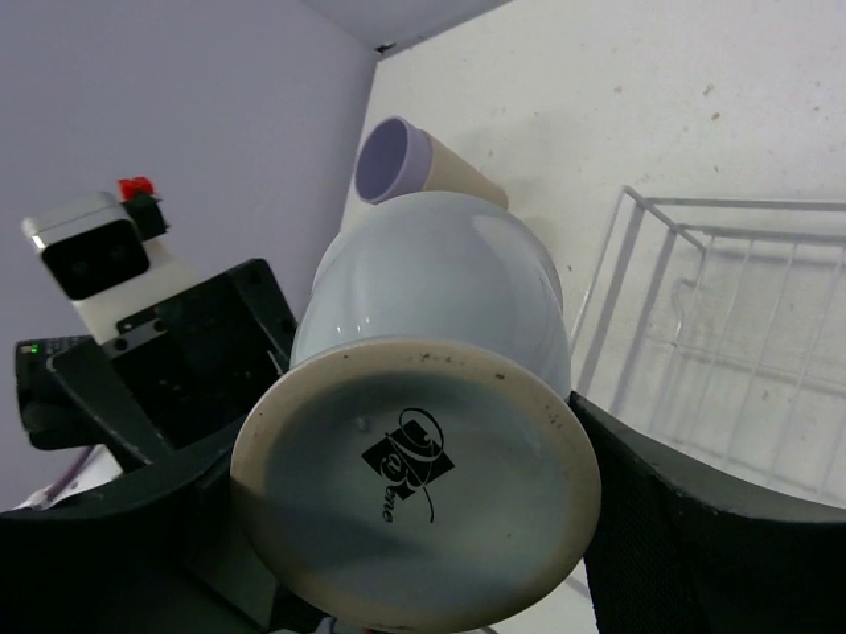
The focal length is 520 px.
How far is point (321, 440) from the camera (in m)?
0.089
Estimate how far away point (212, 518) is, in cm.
8.4
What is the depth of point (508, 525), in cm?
9.4
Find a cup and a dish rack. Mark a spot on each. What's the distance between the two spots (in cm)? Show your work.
Cup: pixel (415, 474), depth ≈ 9.2 cm
Dish rack: pixel (709, 336), depth ≈ 40.1 cm
Gap in the image plane ≈ 21.8 cm
Depth gap = 40.1 - 9.2 = 30.9 cm
Total distance = sqrt(gap in the image plane^2 + depth gap^2) = sqrt(21.8^2 + 30.9^2) = 37.8 cm
